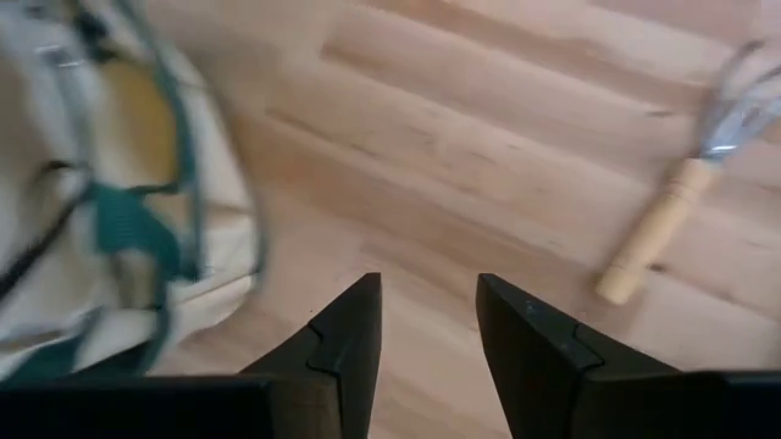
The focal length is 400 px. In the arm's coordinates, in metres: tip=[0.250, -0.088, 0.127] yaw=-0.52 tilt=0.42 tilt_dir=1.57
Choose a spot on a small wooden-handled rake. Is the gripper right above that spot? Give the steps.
Small wooden-handled rake: pixel (675, 207)
Where the gripper would land: (464, 249)
Offset right in the image ≈ 0.123 m
Offset up in the image ≈ 0.025 m
Image right, in the arm's axes = (cos(yaw), sin(yaw)) = (cos(-0.52), sin(-0.52)) = (0.868, -0.497)
Image up, in the arm's axes = (-sin(yaw), cos(yaw)) = (0.497, 0.868)
Move = offset right · image right + offset up · image up = 0.123 · (0.868, -0.497) + 0.025 · (0.497, 0.868) = (0.119, -0.039) m
Goal = tip + move = (0.250, -0.088) + (0.119, -0.039) = (0.369, -0.127) m
Distance to move = √(0.119² + (-0.039)²) = 0.125 m
Lined up (within 0.02 m)? 0.125 ≥ 0.02, so no
